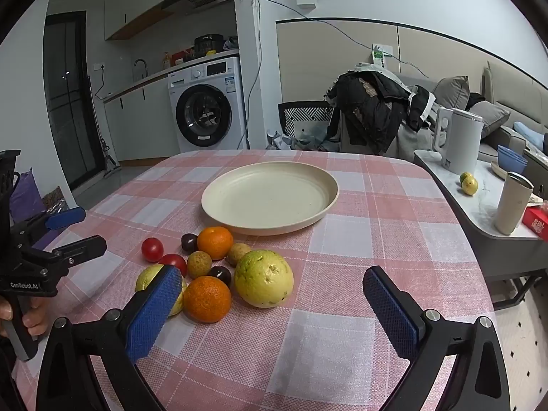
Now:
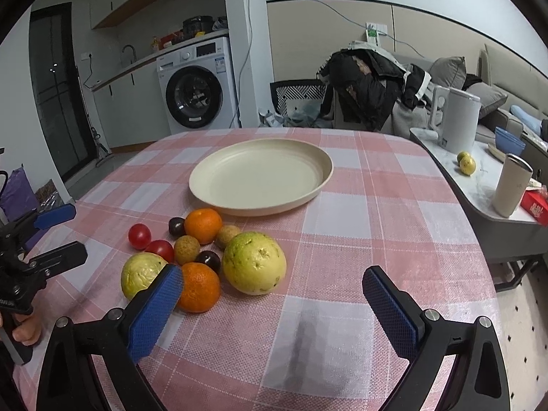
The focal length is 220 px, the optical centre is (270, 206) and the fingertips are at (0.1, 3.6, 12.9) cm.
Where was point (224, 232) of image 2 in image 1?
[235, 249]
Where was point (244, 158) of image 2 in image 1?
[254, 180]
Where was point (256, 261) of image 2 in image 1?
[266, 275]
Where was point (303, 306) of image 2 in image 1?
[309, 319]
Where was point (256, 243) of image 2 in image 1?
[267, 260]
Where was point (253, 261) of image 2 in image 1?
[263, 276]
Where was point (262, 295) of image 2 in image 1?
[270, 308]
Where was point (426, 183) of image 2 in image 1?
[428, 205]
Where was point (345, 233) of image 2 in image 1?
[349, 253]
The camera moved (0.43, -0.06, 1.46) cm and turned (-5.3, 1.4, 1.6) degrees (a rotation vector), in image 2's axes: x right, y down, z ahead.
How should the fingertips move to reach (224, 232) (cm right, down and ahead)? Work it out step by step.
Same point in image 1: (235, 249)
Lens distortion: small
With the camera's turn undone = (235, 249) rotated by (5.3, -1.4, -1.6) degrees = (231, 229)
Shift in x = 231 − 224 = 7 px, too small to triangulate
Estimated depth ≈ 19.9 cm
Right of the camera = (x − centre x) × depth / focal length = (224 − 270) × 19.9 / 220 = -4.2 cm
Down from the camera = (y − centre y) × depth / focal length = (232 − 206) × 19.9 / 220 = 2.4 cm
From the fingertips = (right, down, depth) − fingertips = (-4.2, 2.4, 19.9) − (0.1, 3.6, 12.9) = (-4.3, -1.2, 7.0) cm
Between the fingers? no
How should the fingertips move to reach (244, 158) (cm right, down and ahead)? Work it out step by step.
Same point in image 1: (254, 180)
Lens distortion: small
With the camera's turn undone = (254, 180) rotated by (5.3, -1.4, -1.6) degrees = (247, 160)
Shift in x = 247 − 244 = 3 px, too small to triangulate
Estimated depth ≈ 35.3 cm
Right of the camera ≈ -4.2 cm
Down from the camera ≈ -7.9 cm
From the fingertips = (right, down, depth) − fingertips = (-4.2, -7.9, 35.3) − (0.1, 3.6, 12.9) = (-4.3, -11.5, 22.4) cm
Between the fingers? no
